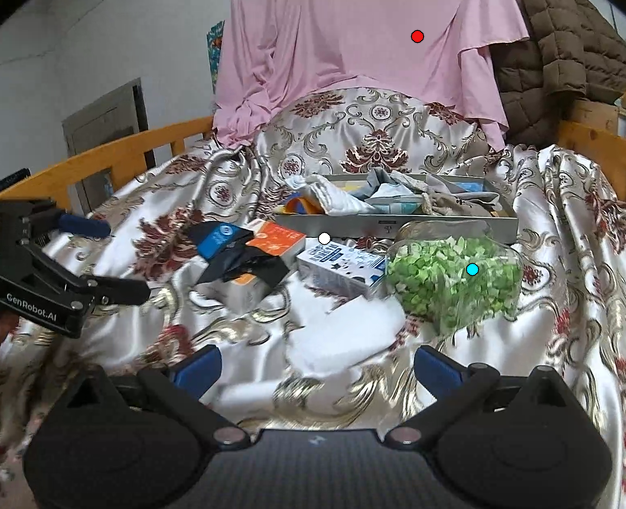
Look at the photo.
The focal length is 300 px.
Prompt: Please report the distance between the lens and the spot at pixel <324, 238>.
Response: 44.0 cm.

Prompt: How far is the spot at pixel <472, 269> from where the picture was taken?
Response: 25.4 cm.

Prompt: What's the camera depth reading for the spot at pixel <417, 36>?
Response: 89.4 cm.

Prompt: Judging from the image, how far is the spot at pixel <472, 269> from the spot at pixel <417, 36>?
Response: 110.7 cm.

